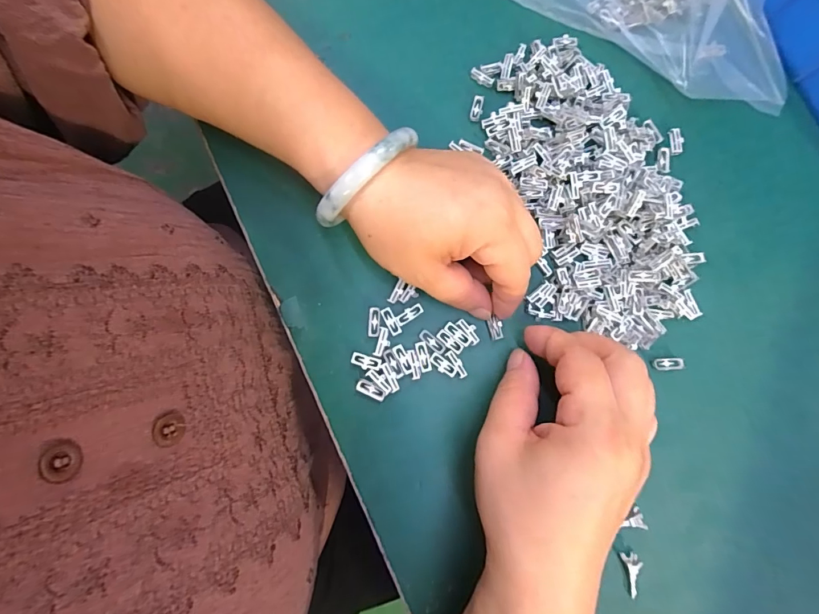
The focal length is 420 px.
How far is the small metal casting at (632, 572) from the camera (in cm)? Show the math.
Edge pixels: (621, 551), (634, 599)
Physical size ≈ 2.6 cm
Size in the image = √((634 - 621)² + (599 - 551)²) = 50 px
Distance from the camera = focal length × physical size / size in the image = 420 × 2.6 / 50 = 21.8 cm
